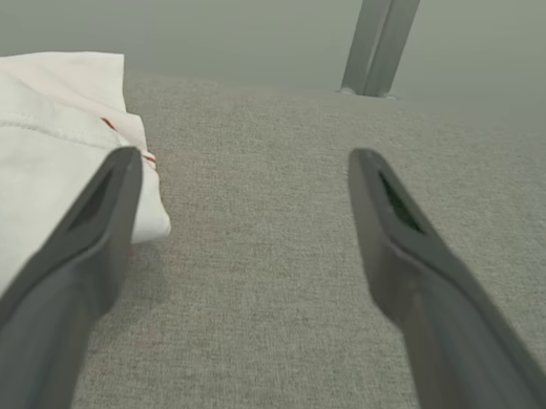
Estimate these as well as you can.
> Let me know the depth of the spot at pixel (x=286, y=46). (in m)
0.736 meters or so.
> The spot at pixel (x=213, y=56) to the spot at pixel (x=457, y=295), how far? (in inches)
That's roughly 27.8 inches.
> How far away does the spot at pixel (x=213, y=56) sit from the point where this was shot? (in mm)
735 millimeters, roughly.
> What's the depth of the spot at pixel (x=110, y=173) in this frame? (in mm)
93 millimeters from the camera.
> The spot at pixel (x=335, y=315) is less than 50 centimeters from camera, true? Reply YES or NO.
YES
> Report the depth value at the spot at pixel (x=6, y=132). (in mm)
Roughly 169 millimeters from the viewpoint.
